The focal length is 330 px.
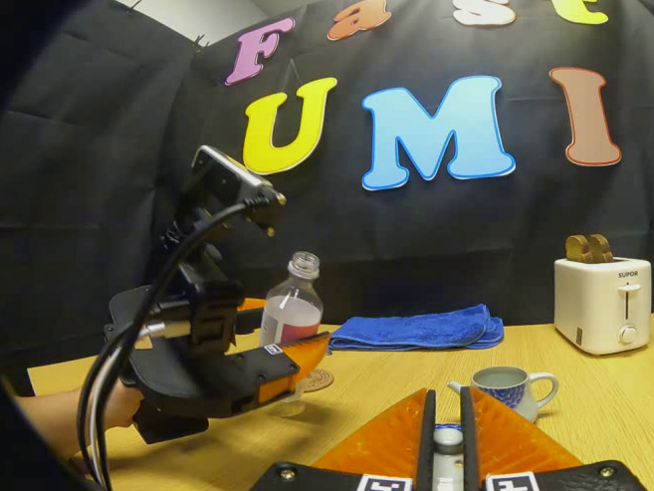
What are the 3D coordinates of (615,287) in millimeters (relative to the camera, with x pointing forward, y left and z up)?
(298, -385, -67)

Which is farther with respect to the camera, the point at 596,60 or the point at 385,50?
the point at 385,50

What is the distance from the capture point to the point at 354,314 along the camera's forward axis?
75.1cm

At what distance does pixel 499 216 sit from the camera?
23.08 inches

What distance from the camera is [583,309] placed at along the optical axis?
0.344 m

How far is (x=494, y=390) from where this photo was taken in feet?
0.722

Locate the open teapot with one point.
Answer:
(509, 386)

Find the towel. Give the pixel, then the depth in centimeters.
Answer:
[414, 330], 57.5 centimeters

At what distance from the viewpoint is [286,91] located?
0.872 metres

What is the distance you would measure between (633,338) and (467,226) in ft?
1.371

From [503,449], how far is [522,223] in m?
0.616

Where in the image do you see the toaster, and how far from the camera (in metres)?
(602, 305), 0.310 metres

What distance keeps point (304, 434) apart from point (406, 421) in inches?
10.02

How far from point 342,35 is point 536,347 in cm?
108.9

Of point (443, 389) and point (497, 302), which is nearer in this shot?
point (443, 389)

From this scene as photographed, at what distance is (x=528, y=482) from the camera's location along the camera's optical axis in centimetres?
4.8

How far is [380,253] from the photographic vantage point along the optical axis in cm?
71.1

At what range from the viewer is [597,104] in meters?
0.475

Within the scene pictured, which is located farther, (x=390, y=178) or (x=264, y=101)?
(x=264, y=101)

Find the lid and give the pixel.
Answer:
[449,436]

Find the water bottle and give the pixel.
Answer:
[293, 312]

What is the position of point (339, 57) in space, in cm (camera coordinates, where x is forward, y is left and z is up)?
(80.7, 1.9, 62.7)

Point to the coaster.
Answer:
(315, 380)
